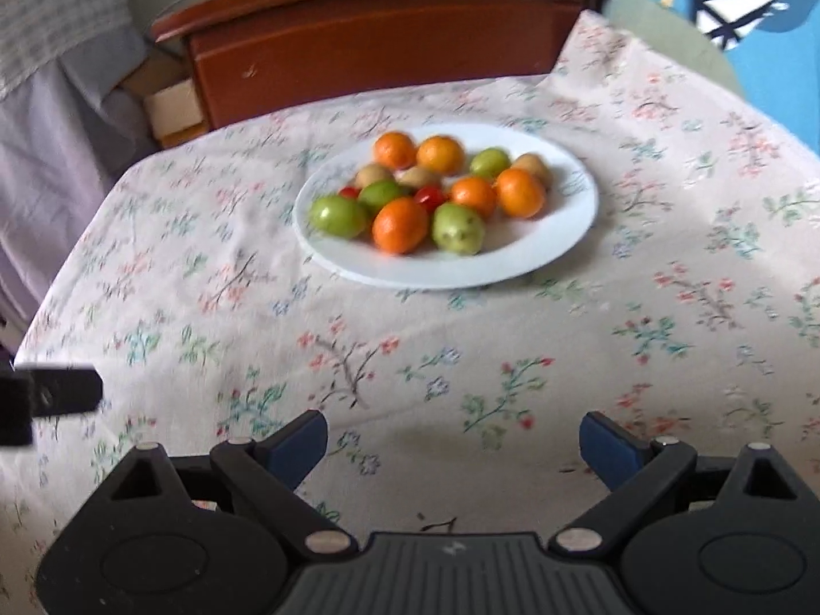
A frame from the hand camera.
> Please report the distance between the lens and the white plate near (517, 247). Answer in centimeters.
24.1 centimeters
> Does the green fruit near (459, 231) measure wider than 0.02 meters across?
Yep
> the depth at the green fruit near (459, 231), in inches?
9.0 inches
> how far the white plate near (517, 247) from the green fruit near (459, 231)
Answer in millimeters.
36 millimeters
